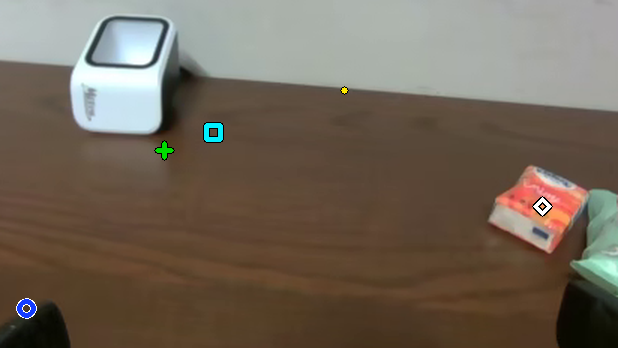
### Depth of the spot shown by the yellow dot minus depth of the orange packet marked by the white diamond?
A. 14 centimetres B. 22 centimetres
B.

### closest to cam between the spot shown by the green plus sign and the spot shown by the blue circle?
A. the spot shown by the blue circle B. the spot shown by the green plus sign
A.

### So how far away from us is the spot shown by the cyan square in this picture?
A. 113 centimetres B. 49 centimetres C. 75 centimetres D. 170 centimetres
B.

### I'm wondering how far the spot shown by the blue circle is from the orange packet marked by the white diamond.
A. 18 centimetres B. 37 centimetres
B.

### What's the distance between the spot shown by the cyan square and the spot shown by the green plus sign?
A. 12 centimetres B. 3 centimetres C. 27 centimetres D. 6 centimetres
D.

